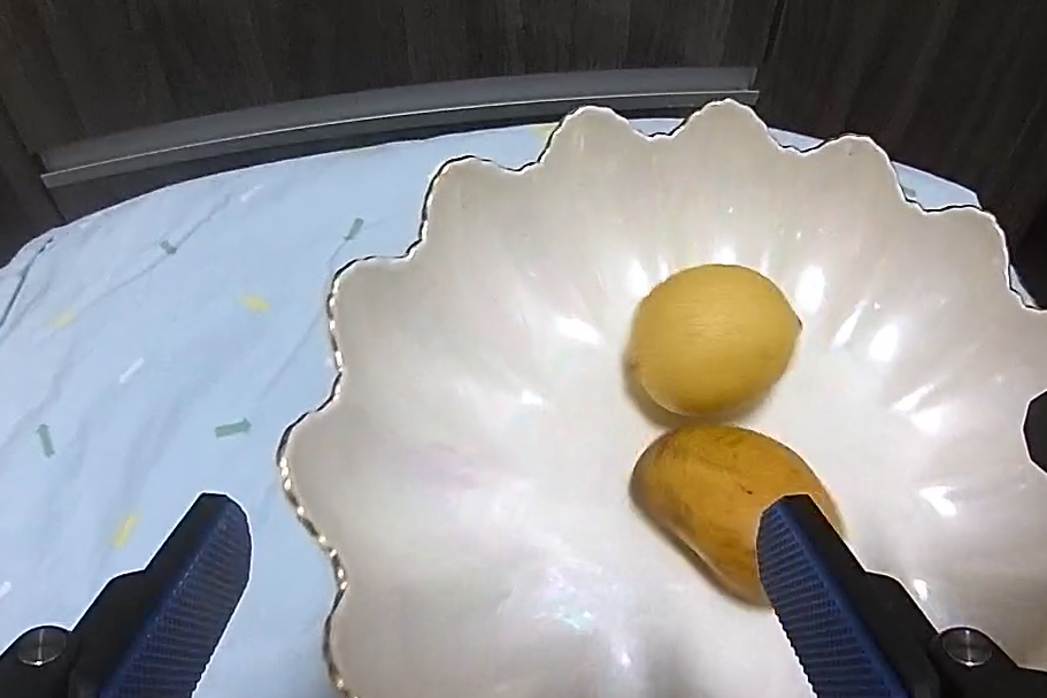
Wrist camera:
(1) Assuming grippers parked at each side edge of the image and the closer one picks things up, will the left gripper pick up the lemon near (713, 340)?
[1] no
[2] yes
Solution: 1
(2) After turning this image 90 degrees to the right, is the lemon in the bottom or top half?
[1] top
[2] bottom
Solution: 2
